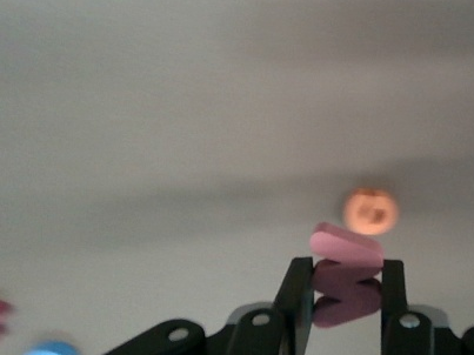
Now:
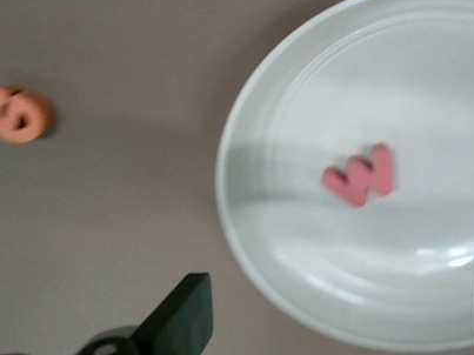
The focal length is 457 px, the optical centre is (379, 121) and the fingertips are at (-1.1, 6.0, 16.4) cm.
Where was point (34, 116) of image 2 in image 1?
[390, 208]
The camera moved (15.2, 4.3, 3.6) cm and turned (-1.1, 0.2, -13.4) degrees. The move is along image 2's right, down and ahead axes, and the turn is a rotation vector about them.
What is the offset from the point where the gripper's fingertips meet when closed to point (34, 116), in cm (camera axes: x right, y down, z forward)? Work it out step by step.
In image 1: (390, 208)
Lens distortion: small
With the camera's turn undone = (390, 208) rotated by (1.1, -0.2, 13.4) degrees = (369, 199)
Disparity in x = 369 - 34 = 335 px
Pixels from centre = 369 - 379 = -10 px
Depth = (focal length * move right - pixels from centre * move ahead) / disparity = (457 * 15.2 - (-10) * 3.6) / 335 = (6946.4 - (-36)) / 335 = 6982.4 / 335 = 20.8 cm
Right of the camera ~ -15.9 cm
Down from the camera ~ -0.2 cm
Offset = (right, down, depth) - fingertips = (-15.9, -0.2, 20.8) - (-1.1, 6.0, 16.4) = (-14.8, -6.2, 4.4) cm
Would the fingertips close on that exact spot? no
